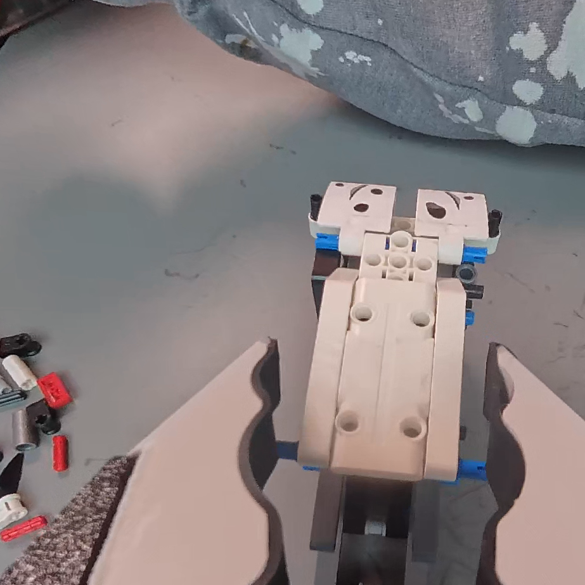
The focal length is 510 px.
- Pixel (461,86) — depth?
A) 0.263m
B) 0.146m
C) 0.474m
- A) 0.263m
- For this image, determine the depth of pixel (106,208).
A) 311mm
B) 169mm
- A) 311mm
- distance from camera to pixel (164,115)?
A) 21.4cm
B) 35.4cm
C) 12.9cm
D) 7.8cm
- B) 35.4cm
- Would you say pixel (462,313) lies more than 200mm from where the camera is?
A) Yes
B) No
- B) No
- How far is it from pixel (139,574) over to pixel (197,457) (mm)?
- 26mm
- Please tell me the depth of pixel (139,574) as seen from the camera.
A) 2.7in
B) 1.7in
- A) 2.7in
